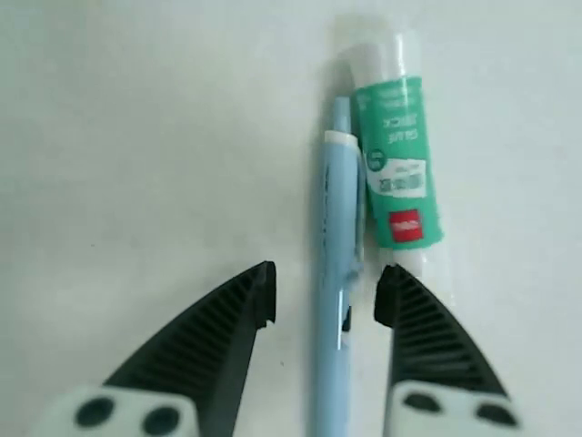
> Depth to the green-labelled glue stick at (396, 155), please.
0.13 m
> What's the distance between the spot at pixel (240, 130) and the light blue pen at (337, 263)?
0.05 m
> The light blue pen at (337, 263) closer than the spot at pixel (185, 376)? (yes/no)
no
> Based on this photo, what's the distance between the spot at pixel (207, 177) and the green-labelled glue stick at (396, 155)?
0.06 m
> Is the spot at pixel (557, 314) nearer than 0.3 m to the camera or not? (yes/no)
yes
